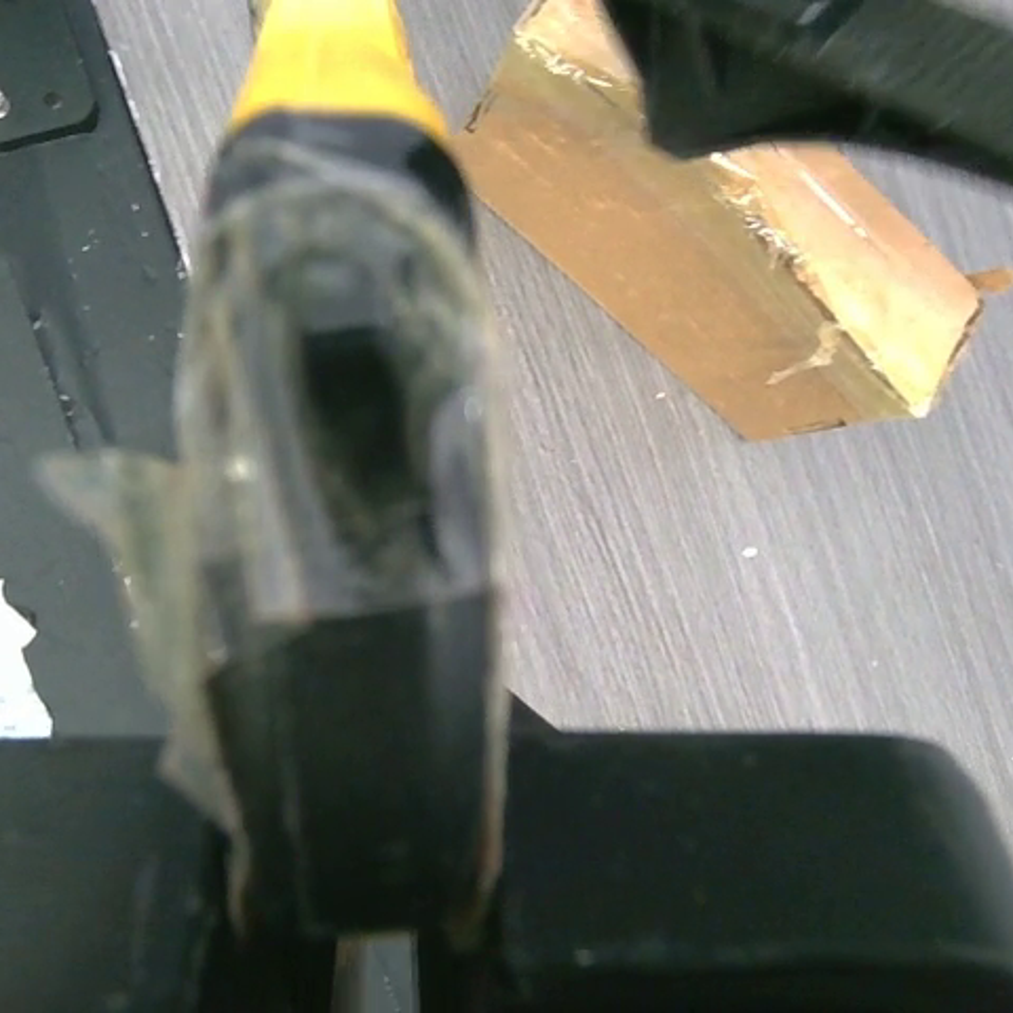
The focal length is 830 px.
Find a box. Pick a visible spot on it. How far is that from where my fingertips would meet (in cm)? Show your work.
Where the fingertips would meet: pixel (388, 605), depth ≈ 14.9 cm
Box: pixel (773, 279), depth ≈ 26.7 cm
Forward = object depth - fingertip depth = 26.7 - 14.9 = 11.8 cm
Right of the fingertips ≈ 12.3 cm
Down from the fingertips ≈ -9.1 cm
Distance = sqrt(forward^2 + right^2 + down^2) = sqrt(11.8^2 + 12.3^2 + (-9.1)^2) = 19.3 cm
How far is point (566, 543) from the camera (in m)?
0.35
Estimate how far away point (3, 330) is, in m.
0.30
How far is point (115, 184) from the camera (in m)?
0.32
